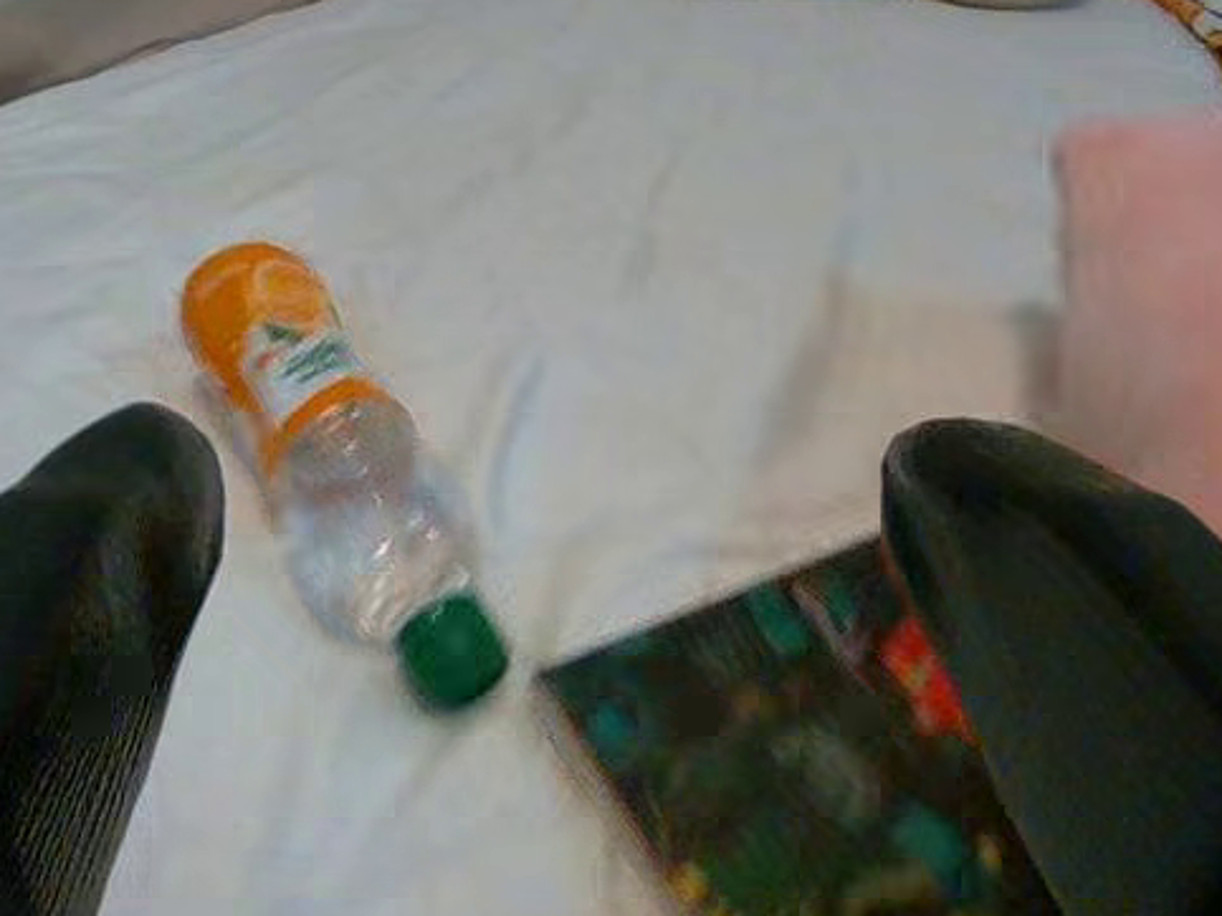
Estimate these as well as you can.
**Question:** Width across the bottle, please.
**Answer:** 0.057 m

